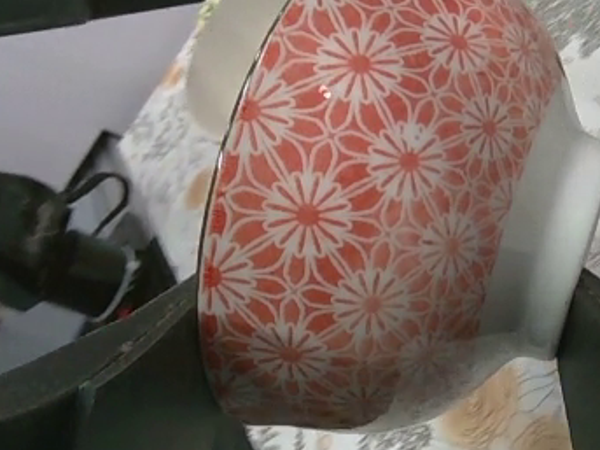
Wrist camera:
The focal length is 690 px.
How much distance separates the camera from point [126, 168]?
29.7 inches.
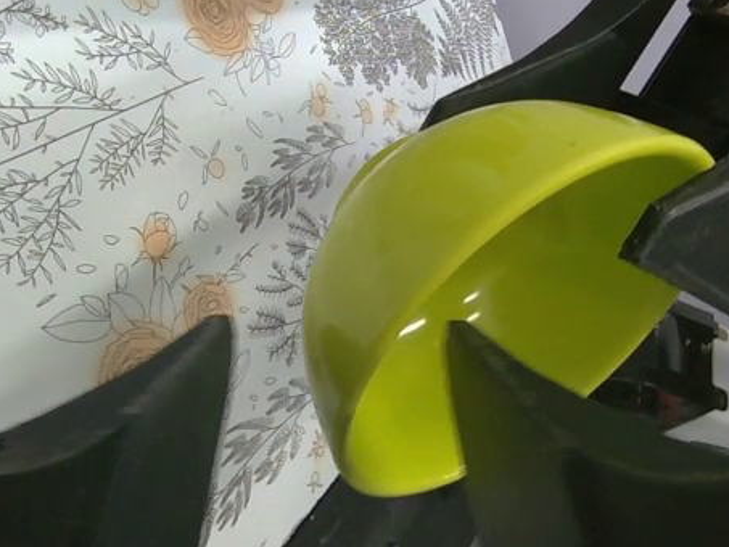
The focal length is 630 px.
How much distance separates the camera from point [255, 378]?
11.3 inches.
